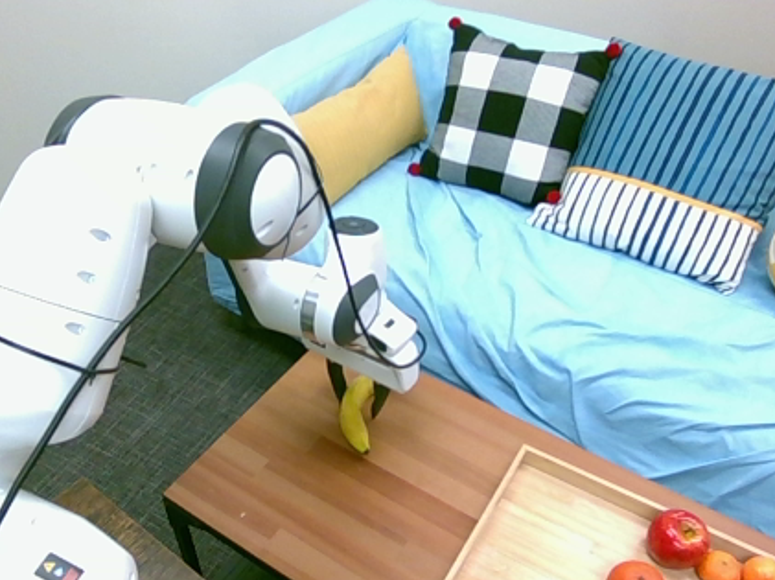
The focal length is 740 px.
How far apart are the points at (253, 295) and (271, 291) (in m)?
0.027
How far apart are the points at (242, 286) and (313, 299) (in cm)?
9.2
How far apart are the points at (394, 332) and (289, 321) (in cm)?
17.3
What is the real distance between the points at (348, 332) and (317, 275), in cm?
8.7
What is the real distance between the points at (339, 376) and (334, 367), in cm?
2.1
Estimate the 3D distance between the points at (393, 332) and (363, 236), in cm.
15.7
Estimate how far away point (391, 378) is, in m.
1.104
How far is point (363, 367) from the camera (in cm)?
113.2
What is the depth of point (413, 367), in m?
1.090
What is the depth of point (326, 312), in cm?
93.7
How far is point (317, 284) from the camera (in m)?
0.948
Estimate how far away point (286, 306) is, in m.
0.957
